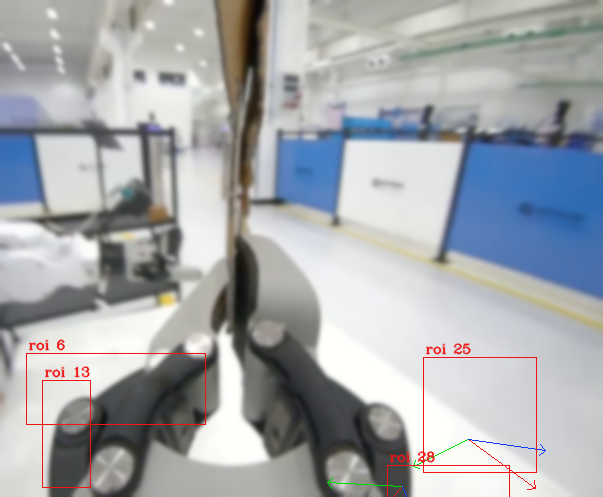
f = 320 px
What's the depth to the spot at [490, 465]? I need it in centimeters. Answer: The depth is 42.7 centimetres.
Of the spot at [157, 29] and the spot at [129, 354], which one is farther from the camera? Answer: The spot at [157, 29] sits farther back.
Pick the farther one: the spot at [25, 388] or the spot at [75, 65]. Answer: The spot at [75, 65] is the more distant one.
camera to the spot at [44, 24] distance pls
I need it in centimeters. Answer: 423.9 centimetres.
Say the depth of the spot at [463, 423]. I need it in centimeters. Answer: It's 48.4 centimetres away.
